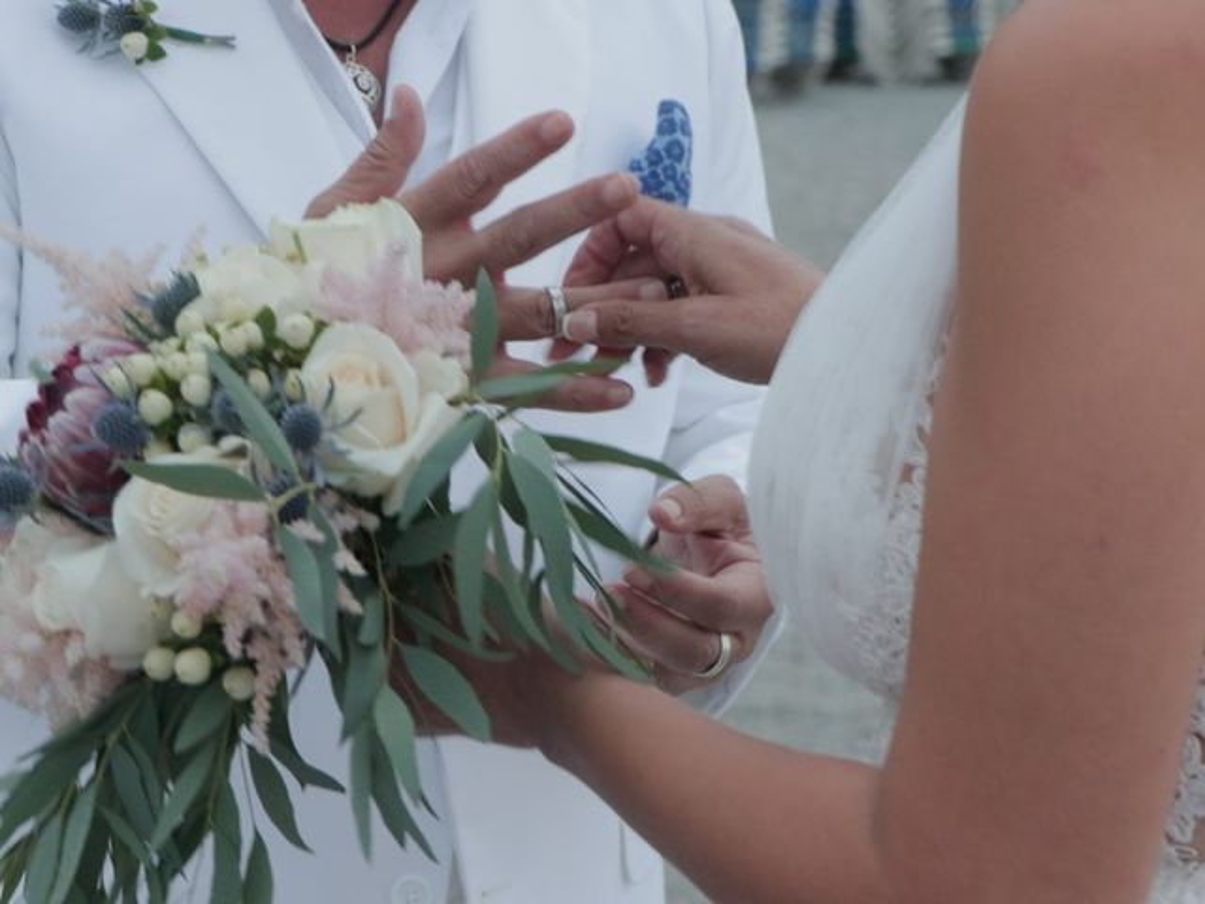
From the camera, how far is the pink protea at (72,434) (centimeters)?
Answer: 134.3 centimeters
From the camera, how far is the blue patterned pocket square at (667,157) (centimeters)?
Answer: 182.3 centimeters
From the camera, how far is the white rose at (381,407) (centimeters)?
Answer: 132.5 centimeters
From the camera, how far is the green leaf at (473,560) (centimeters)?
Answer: 130.1 centimeters
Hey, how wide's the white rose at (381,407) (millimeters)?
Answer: 62 millimeters
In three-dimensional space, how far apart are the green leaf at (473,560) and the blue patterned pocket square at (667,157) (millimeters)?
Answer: 575 millimeters
